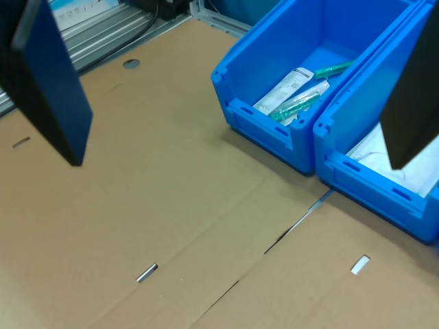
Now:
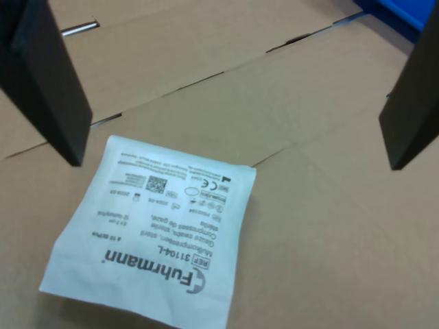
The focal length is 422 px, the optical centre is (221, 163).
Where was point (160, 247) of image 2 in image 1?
out of view
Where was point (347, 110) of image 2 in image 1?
[324, 290]
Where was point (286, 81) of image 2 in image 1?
[280, 276]
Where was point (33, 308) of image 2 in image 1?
out of view
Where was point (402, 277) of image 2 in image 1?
out of view
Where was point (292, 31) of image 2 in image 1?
[280, 227]
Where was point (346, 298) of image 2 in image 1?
out of view
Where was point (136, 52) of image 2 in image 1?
[182, 281]
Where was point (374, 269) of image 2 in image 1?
out of view
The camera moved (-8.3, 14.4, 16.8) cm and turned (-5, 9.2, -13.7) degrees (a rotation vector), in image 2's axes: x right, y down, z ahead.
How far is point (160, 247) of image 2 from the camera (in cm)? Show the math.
Same point in image 1: out of view, so can't triangulate
Estimated depth ≈ 17.3 cm
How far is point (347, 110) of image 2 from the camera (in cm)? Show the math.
Same point in image 1: (324, 290)
Lens distortion: small
Corrected for the turn = (324, 290) rotated by (5, -9.2, 13.7) degrees = (226, 261)
Disparity in y = 261 - 110 = 151 px
Pixels from centre = 261 - 163 = 98 px
Depth = (focal length · move down - pixels from centre · move ahead) / disparity = (422 · 14.4 - 98 · 16.8) / 151 = (6076.8 - 1646.4) / 151 = 4430.4 / 151 = 29.3 cm
